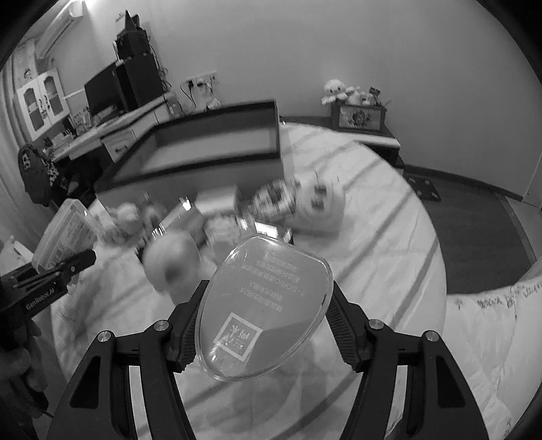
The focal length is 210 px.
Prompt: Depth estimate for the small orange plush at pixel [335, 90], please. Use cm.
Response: 93.2

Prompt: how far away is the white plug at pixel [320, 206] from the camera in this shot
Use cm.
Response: 16.4

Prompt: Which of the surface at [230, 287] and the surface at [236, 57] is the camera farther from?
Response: surface at [236, 57]

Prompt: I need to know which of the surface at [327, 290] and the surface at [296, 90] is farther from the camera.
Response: surface at [296, 90]

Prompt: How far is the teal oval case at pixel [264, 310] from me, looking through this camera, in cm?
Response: 7.8

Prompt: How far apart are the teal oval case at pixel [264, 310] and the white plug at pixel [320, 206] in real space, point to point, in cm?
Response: 10.9

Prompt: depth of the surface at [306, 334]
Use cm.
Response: 7.3

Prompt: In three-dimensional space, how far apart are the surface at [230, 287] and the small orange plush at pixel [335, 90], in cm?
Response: 124.6

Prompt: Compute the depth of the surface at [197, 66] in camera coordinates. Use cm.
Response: 102.7

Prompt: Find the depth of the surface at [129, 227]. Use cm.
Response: 21.6

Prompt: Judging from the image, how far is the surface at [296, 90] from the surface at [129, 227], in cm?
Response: 133.1

